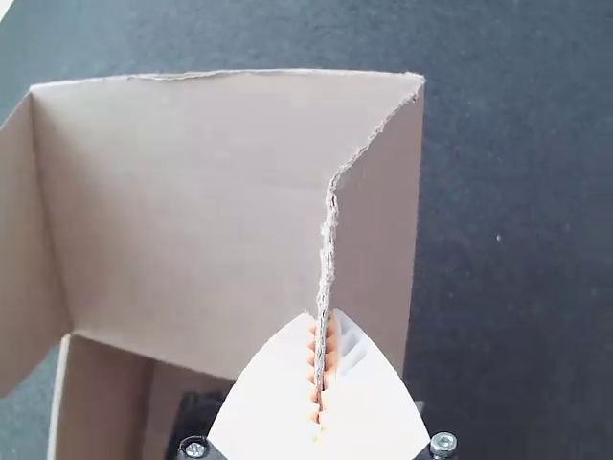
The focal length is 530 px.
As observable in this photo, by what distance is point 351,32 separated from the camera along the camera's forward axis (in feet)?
1.189

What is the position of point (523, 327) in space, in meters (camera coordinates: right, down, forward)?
(0.118, 0.048, 0.274)

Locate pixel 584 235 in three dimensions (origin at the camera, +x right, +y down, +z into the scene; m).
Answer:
(0.163, -0.004, 0.279)

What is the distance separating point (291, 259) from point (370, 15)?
249mm

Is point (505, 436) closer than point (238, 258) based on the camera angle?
No

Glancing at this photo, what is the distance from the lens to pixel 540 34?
0.326 metres

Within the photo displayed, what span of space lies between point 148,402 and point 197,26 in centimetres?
30.1

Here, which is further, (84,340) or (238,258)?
(84,340)

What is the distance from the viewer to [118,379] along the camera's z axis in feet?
0.890

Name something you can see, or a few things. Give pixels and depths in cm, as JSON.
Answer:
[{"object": "lid panel", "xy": [192, 212], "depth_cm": 20.3}]

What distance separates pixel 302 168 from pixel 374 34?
0.707 ft

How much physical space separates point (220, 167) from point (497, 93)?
21.2cm

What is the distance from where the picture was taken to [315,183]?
0.188 meters

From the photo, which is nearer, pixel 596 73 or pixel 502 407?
pixel 502 407

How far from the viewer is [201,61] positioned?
38.8 centimetres

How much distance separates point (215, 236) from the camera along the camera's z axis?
0.665 feet

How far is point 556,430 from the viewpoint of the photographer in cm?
25.0

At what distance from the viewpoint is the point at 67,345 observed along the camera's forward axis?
0.235 metres
